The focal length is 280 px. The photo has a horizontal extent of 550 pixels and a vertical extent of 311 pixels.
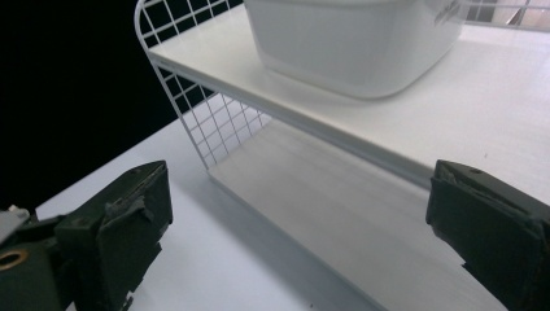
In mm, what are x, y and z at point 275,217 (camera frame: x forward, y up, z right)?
(340, -73, 2)

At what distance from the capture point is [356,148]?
147 mm

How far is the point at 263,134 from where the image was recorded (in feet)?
1.50

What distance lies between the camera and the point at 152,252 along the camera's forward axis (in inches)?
3.16

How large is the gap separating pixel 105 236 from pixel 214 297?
0.910 feet

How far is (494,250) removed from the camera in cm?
6.8

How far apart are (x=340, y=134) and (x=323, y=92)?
1.44 inches

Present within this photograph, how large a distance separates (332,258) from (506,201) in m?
0.24

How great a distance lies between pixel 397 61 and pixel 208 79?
0.484 feet

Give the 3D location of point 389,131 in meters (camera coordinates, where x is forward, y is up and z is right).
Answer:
(0.140, 0.012, 0.058)

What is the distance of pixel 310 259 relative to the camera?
1.013ft

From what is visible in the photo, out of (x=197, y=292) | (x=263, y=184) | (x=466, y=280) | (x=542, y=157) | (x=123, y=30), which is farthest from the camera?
(x=123, y=30)

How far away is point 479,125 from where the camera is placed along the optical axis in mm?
132

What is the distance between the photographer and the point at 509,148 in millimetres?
121

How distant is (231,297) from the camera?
0.978 ft

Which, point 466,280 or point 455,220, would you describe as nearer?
point 455,220

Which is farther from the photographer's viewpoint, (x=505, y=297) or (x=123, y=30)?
(x=123, y=30)

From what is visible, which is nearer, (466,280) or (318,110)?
(318,110)

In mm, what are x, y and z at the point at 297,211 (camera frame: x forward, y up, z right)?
(338, -67, 29)

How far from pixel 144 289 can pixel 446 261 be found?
0.33 meters

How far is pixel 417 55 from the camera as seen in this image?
0.470 ft

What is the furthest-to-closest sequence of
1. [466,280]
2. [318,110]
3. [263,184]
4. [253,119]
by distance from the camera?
[253,119], [263,184], [466,280], [318,110]

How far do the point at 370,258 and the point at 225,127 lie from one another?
335 mm
